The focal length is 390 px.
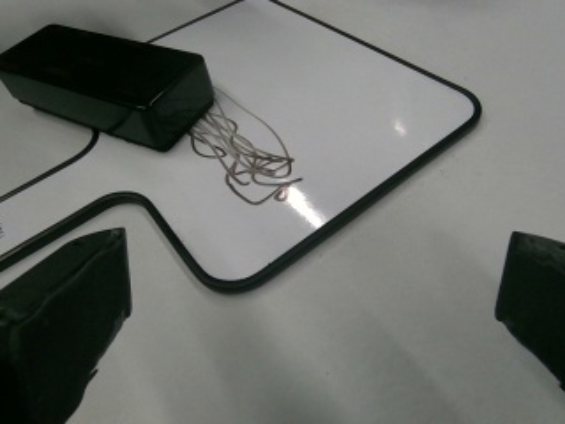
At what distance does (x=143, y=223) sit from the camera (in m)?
0.172

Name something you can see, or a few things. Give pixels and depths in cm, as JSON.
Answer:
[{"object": "eraser", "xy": [103, 80], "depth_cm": 18.9}, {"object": "dark scribble", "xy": [244, 159], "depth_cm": 18.6}]

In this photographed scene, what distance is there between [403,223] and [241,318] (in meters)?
0.076

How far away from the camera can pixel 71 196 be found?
7.21 inches

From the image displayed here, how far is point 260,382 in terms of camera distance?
0.418ft

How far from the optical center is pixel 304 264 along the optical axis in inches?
5.99

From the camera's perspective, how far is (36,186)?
19.0cm

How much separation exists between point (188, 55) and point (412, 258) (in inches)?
5.71

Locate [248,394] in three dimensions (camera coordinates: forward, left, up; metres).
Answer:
(0.126, 0.011, -0.060)

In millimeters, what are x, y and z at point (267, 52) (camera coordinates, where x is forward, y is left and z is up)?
(243, 10, 102)

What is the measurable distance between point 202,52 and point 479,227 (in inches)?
7.82

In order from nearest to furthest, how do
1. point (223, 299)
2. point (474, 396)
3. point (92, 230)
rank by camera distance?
point (474, 396)
point (223, 299)
point (92, 230)

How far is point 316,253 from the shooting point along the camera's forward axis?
6.08 inches

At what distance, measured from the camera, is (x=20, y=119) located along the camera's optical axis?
23.5 centimetres

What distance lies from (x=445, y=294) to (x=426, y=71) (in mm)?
130

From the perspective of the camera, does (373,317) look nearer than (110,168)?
Yes

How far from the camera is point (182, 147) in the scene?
0.196 m

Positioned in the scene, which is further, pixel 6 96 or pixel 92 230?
pixel 6 96
